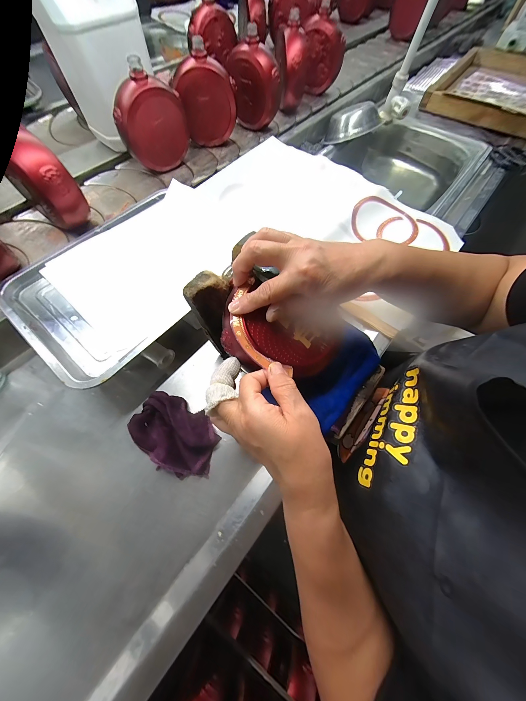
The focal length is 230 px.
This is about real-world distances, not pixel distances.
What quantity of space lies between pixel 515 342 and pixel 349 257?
0.158m

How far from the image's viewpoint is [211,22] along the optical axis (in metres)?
0.625

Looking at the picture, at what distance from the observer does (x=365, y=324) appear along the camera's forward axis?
392mm

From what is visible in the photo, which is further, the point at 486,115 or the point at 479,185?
the point at 486,115

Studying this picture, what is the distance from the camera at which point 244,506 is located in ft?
0.918

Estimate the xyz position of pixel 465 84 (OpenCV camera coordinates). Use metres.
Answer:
(0.713, -0.936, 0.818)

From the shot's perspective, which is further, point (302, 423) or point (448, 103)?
point (448, 103)

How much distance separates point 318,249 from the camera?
0.216 metres

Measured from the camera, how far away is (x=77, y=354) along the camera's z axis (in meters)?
0.314

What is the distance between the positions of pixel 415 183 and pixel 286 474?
86.4 centimetres

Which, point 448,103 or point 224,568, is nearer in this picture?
point 224,568

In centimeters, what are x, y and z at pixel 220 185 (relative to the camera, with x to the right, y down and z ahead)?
(-9.1, -35.5, 50.0)

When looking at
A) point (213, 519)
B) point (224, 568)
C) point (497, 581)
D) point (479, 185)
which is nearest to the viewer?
point (497, 581)

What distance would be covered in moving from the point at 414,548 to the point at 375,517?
38mm

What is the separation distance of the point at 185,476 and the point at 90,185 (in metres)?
0.615

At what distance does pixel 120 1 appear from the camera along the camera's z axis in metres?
0.401

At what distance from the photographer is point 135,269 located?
15.70 inches

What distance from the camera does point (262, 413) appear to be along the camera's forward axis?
18.7 cm

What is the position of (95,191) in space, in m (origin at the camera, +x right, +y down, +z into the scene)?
(-0.356, -0.338, 0.495)

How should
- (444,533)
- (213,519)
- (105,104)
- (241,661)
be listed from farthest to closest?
(105,104) > (241,661) > (213,519) > (444,533)

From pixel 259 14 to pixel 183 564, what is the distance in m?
1.394

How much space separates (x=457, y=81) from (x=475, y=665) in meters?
1.375

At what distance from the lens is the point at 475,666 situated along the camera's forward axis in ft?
0.390
